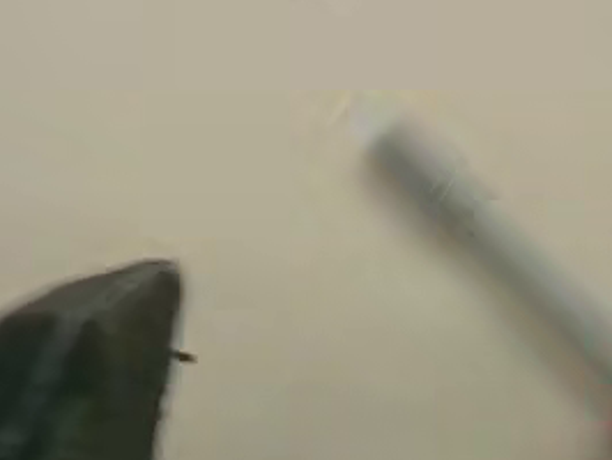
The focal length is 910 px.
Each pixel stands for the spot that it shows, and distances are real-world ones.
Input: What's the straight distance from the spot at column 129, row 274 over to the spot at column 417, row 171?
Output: 13.4 centimetres or so.
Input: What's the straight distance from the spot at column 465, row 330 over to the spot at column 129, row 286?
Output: 10.9 centimetres or so.
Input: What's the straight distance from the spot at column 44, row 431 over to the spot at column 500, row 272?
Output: 14.5 centimetres or so.
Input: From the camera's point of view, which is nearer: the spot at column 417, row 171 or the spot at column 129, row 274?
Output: The spot at column 129, row 274 is nearer the lens.
